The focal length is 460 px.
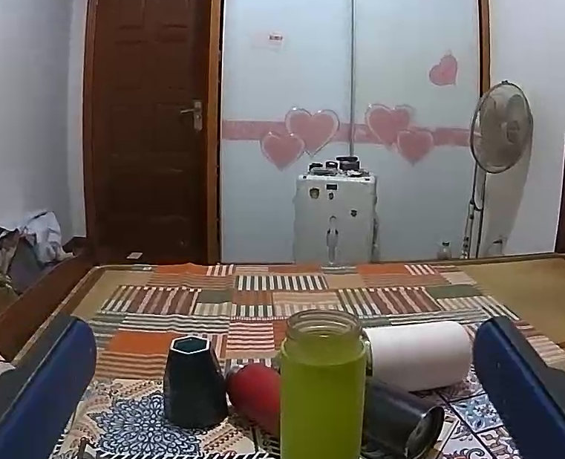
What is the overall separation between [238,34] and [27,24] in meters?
1.169

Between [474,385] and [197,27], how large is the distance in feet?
9.116

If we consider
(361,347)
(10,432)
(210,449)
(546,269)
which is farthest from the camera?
(546,269)

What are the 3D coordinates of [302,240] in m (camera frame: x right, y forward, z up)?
(0.093, 2.124, -0.050)

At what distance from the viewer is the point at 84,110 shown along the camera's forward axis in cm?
278.6

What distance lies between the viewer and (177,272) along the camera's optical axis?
1.542 m

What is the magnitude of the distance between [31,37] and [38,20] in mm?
144

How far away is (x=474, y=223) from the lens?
2.232m

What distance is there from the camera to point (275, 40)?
224.4 centimetres

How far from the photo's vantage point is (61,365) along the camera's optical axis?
97 millimetres

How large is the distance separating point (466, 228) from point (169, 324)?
1.726 meters

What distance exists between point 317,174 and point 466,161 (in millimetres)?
975

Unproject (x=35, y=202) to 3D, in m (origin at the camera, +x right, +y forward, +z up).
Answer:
(-1.395, 2.309, 0.129)

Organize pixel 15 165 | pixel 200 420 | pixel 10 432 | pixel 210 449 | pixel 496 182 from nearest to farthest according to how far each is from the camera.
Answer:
pixel 10 432 → pixel 210 449 → pixel 200 420 → pixel 15 165 → pixel 496 182

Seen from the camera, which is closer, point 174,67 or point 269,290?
point 269,290

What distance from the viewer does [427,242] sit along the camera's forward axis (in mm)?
2526

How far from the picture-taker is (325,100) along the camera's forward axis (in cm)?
233.2

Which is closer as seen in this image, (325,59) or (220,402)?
(220,402)

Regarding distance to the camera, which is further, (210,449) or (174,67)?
(174,67)

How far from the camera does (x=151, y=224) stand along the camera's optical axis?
2992 millimetres

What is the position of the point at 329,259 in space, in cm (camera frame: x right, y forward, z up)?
(21.8, 212.5, -14.1)

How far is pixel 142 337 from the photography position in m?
1.058

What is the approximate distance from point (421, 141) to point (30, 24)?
225.8 cm
